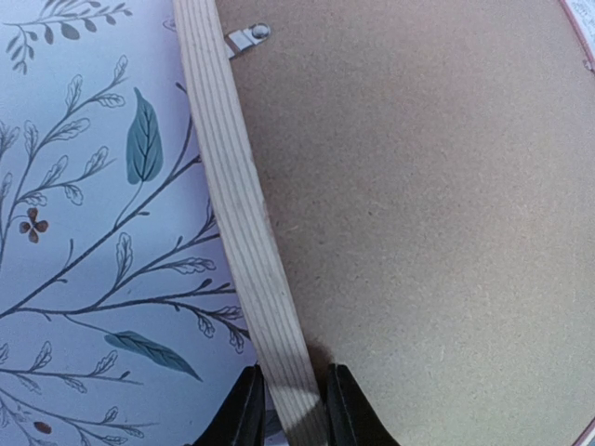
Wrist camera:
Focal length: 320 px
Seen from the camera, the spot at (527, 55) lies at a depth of 14 centimeters.
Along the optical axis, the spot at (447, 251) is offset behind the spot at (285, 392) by 2 centimeters.
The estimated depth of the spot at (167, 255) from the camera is 10 centimeters.
